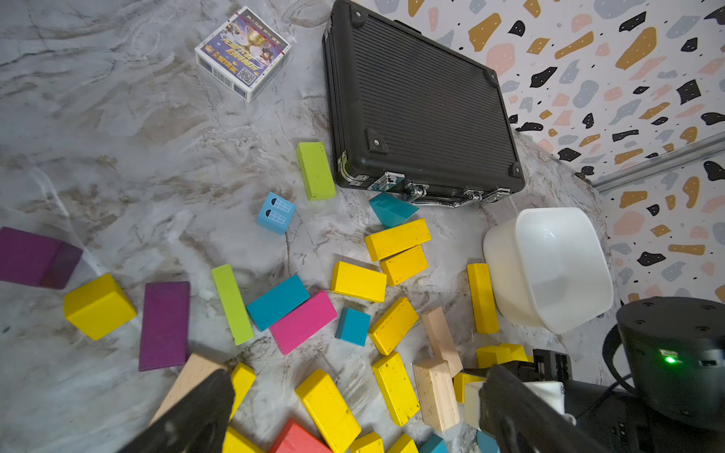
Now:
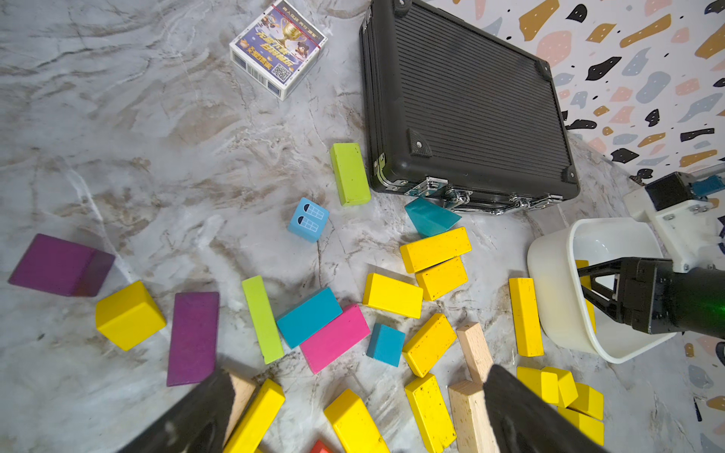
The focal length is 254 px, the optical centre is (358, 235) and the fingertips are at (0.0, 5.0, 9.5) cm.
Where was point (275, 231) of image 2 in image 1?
[244, 225]
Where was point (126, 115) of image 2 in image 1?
[91, 115]
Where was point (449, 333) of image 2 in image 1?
[411, 314]
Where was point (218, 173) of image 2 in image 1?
[186, 171]
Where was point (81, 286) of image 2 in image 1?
[48, 278]
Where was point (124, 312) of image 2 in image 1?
[93, 302]
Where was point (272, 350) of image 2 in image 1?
[242, 333]
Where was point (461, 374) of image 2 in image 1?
[424, 352]
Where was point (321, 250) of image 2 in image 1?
[290, 241]
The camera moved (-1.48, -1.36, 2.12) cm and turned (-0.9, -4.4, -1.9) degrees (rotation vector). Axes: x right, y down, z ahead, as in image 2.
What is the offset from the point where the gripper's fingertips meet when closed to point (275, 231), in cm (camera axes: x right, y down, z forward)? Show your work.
In image 1: (244, 225)
Lens distortion: small
Corrected for the turn = (244, 225) rotated by (0.9, 4.4, 1.9) degrees = (267, 218)
Disparity in y = 218 − 231 = -13 px
Pixels from centre = 218 − 235 = -17 px
Depth = (focal length × move down − pixels from centre × move ahead) / disparity = (254 × (-1.36) − (-17) × 2.12) / (-13) = (-345.44 − (-36.04)) / (-13) = -309.4 / (-13) = 23.8 cm
Right of the camera = (x − centre x) × depth / focal length = (275 − 358) × 23.8 / 254 = -7.8 cm
Down from the camera = (y − centre y) × depth / focal length = (231 − 235) × 23.8 / 254 = -0.4 cm
From the fingertips = (right, down, depth) − fingertips = (-7.8, -0.4, 23.8) − (0.0, 5.0, 9.5) = (-7.8, -5.4, 14.3) cm
If I closed now, would that point be between the fingertips? no
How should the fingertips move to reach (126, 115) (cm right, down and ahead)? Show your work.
In image 1: (91, 115)
Lens distortion: small
Corrected for the turn = (91, 115) rotated by (0.9, 4.4, 1.9) degrees = (131, 111)
Disparity in x = 131 − 126 = 5 px, too small to triangulate
Depth by eye ≈ 20.7 cm
Right of the camera ≈ -18.9 cm
Down from the camera ≈ -9.2 cm
From the fingertips = (right, down, depth) − fingertips = (-18.9, -9.2, 20.7) − (0.0, 5.0, 9.5) = (-18.9, -14.2, 11.2) cm
If I closed now, would that point be between the fingertips? no
